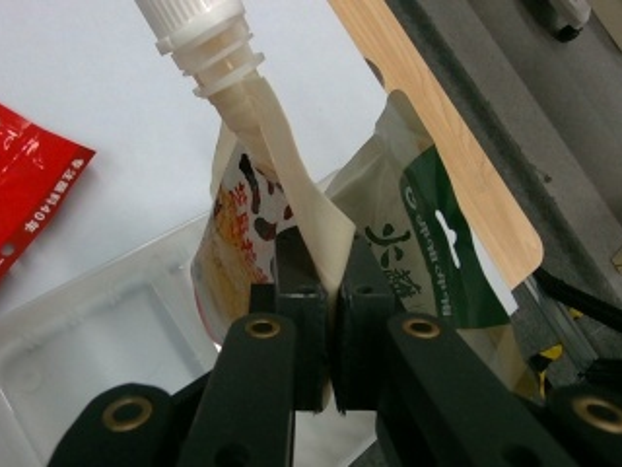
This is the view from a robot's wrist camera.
<question>In this photo, does the surface at (549, 98) lie less than 300 centimetres from the point the shot was taken from? Return JSON.</question>
<answer>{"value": true}</answer>
<question>How far off is the surface at (109, 335) from whoever took this picture? Answer in cm. Return JSON.</question>
<answer>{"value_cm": 25.3}</answer>
<question>distance from camera to the surface at (16, 316)? Answer in cm. Return JSON.</question>
<answer>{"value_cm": 23.5}</answer>
<question>Estimate how far from the lens the surface at (597, 378) is. Answer in cm. Return JSON.</question>
<answer>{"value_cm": 119.1}</answer>
<question>Could you check which is nearer to the camera, the surface at (461, 351) or the surface at (551, 143)? Return JSON.</question>
<answer>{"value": "surface at (461, 351)"}</answer>
<question>What is the depth value of the surface at (360, 302)? Answer in cm. Return JSON.</question>
<answer>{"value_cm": 7.8}</answer>
<question>What's the as-the-crow-flies distance from the surface at (551, 143) to the surface at (549, 98)? Answer in cm. Return JSON.</question>
<answer>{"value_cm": 17.4}</answer>
<question>Kindly provide the distance between the surface at (16, 316) and the surface at (360, 302). Answer in cm. Return JSON.</question>
<answer>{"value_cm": 24.3}</answer>
